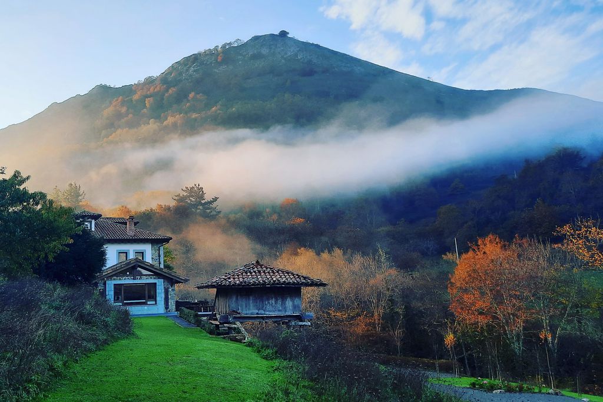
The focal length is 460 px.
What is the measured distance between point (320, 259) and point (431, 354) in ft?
54.5

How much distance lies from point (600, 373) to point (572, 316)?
4682mm

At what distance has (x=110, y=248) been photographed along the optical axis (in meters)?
41.8

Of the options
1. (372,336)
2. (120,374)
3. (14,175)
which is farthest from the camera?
(372,336)

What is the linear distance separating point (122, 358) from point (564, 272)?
33.2 metres

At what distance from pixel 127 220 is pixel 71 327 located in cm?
3621

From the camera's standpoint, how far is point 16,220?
20672 mm

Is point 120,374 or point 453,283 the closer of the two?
point 120,374

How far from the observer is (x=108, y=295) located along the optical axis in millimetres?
32719

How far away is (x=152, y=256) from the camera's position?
4300cm

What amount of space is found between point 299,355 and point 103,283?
78.4 ft

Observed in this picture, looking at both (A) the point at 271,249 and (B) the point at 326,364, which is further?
(A) the point at 271,249

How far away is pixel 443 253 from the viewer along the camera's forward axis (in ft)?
235

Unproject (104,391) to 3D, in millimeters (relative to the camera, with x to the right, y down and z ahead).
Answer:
(-3427, 3319, 8039)

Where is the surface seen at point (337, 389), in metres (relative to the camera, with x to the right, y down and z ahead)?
(0.86, 4.58, 11.19)

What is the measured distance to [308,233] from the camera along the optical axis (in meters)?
77.8

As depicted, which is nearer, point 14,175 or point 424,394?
point 424,394

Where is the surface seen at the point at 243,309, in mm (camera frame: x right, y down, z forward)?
(-2342, 4398, 18656)

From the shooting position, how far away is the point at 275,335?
15.6 metres

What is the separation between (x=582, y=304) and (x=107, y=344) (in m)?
31.7

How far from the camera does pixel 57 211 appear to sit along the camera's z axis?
880 inches

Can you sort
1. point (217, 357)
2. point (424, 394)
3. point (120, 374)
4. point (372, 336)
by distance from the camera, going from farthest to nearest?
1. point (372, 336)
2. point (424, 394)
3. point (217, 357)
4. point (120, 374)

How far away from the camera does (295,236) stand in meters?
77.1
